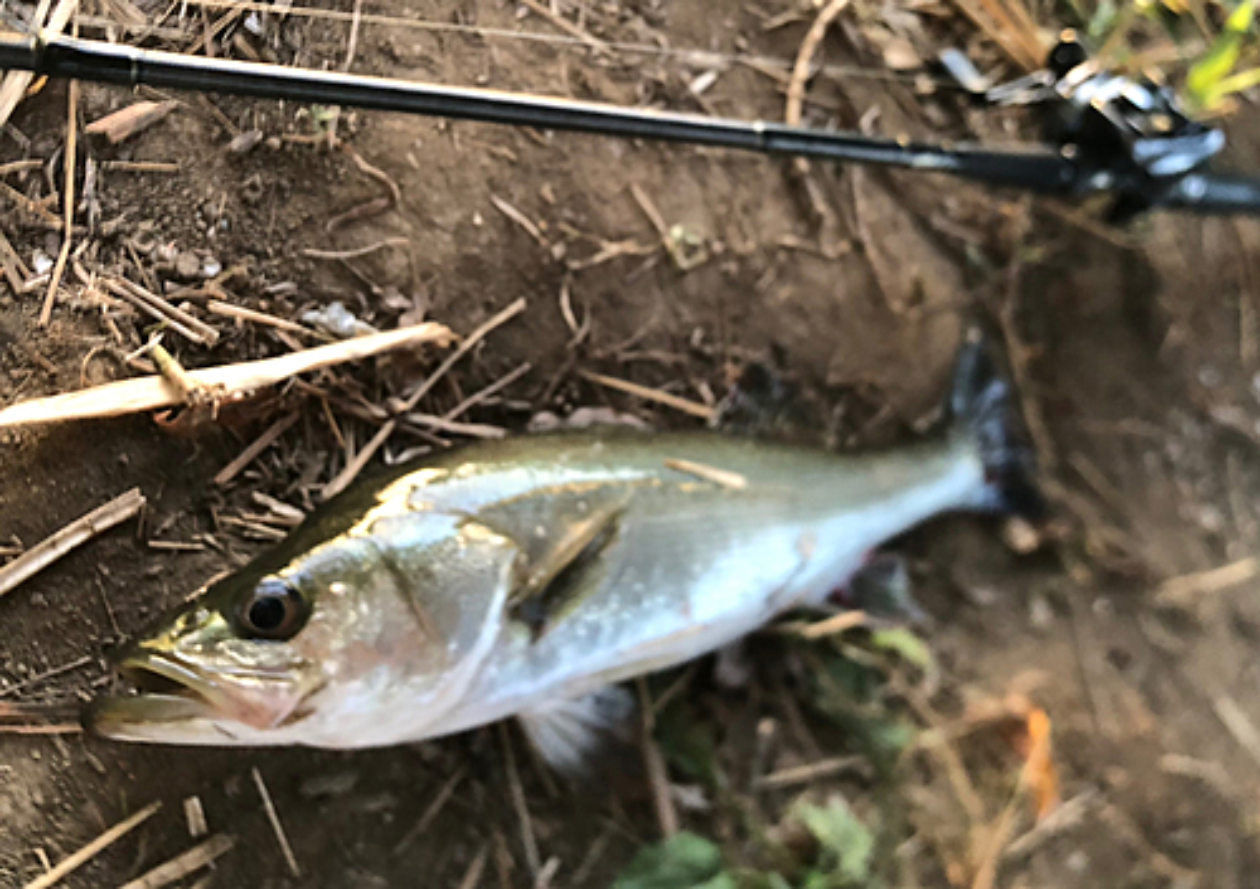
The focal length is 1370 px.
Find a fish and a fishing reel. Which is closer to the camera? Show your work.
Fish: at (548, 580), depth ≈ 46.3 cm
Fishing reel: at (1107, 127), depth ≈ 56.6 cm
Compare the depths: 46.3 < 56.6
Answer: fish
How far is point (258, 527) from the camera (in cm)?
44.6
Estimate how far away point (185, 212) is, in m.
0.405
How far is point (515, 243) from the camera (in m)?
0.508
